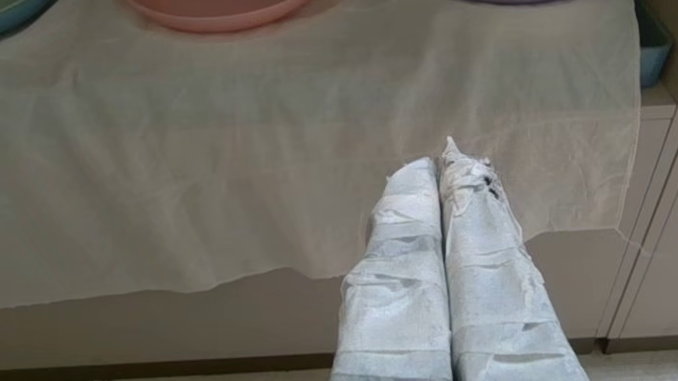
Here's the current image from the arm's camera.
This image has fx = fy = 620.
| point (355, 172) distance from lens (inches) | 22 |
| point (355, 172) to point (595, 360) dist (inches) | 18 |
| closest to lens, point (468, 37) or point (13, 304) | point (468, 37) |
| point (650, 285) vs point (214, 123) nearer | point (214, 123) |
| point (595, 360) depth estimate (inches) | 31 |
| estimated depth of point (662, 371) (inches) | 30 |
